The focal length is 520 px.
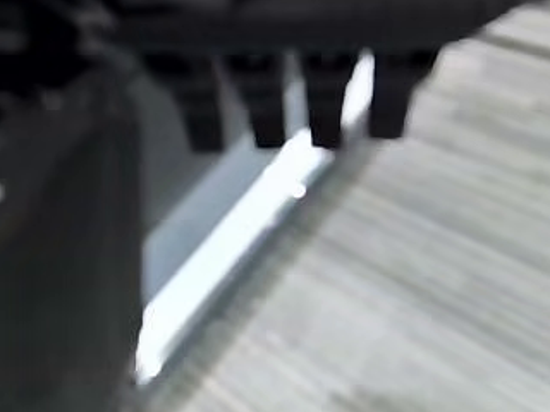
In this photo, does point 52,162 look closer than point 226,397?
Yes

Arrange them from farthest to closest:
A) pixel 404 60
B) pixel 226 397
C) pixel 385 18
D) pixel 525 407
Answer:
pixel 226 397
pixel 525 407
pixel 404 60
pixel 385 18

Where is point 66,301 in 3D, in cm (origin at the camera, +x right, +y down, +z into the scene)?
(-3.1, 1.4, 8.4)

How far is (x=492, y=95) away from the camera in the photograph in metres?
0.706

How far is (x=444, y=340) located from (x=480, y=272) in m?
0.090

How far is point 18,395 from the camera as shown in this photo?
8.8 centimetres

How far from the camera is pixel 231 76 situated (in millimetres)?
101

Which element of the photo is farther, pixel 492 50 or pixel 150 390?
pixel 492 50

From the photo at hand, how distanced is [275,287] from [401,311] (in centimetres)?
15.1

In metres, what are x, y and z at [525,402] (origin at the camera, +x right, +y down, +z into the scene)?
(0.247, 0.192, 0.512)

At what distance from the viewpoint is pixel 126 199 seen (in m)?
0.090

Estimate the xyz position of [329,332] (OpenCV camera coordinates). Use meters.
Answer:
(0.063, 0.140, 0.597)

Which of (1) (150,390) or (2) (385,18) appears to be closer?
(2) (385,18)

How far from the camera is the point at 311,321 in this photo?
23.90 inches

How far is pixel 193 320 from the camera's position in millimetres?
529

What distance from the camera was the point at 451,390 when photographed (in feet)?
1.754

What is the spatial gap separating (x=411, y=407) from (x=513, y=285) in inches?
6.81

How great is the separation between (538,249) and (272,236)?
307 millimetres

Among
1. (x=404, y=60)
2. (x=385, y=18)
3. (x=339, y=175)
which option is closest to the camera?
(x=385, y=18)

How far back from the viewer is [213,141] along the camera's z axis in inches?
5.10

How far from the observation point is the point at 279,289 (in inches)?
25.14

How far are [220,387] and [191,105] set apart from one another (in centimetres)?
53.3

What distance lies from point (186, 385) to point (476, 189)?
1.359 ft
